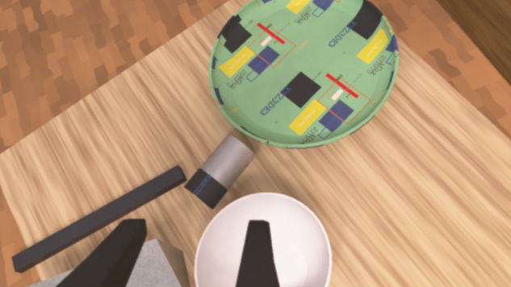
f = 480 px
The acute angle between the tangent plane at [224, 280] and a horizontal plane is 53°.
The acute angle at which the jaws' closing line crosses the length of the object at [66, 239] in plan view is 29°.
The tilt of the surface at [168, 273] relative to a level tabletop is 46°.
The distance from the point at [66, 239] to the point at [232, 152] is 17.0 cm.
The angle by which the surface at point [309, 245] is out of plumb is 45°.
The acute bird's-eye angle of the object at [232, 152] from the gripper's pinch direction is 54°.
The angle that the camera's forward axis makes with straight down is 25°.
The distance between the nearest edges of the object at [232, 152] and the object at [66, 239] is 1.2 cm.
